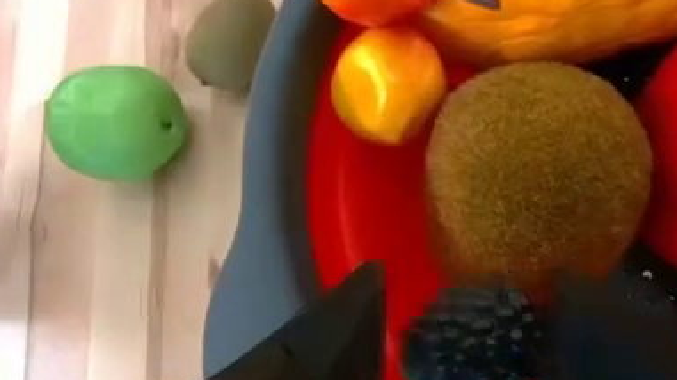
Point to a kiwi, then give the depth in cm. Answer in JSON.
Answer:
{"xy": [537, 180], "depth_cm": 11.9}

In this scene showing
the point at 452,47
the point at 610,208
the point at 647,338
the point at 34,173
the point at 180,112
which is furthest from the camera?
the point at 34,173

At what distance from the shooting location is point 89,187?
0.440 meters

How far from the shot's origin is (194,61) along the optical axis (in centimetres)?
38.9

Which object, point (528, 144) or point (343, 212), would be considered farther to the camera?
point (343, 212)

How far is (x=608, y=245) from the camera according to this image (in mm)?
119

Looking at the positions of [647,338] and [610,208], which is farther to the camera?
[610,208]

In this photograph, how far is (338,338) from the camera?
0.244 ft

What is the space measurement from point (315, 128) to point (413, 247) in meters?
0.042

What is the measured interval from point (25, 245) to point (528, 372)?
1.420 ft

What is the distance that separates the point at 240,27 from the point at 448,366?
1.064 ft

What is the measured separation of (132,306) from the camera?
40.1 centimetres

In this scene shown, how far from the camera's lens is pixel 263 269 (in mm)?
132

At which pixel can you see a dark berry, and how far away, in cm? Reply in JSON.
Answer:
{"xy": [471, 340], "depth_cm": 9.8}

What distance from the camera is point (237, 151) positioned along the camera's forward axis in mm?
405

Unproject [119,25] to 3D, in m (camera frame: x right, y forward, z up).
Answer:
(-0.169, 0.474, 0.129)

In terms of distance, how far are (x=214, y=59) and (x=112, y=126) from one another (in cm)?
7.4

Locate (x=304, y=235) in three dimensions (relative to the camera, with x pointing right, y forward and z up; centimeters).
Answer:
(-0.8, 14.0, -1.1)

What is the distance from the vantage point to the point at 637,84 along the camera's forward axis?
15.1 centimetres
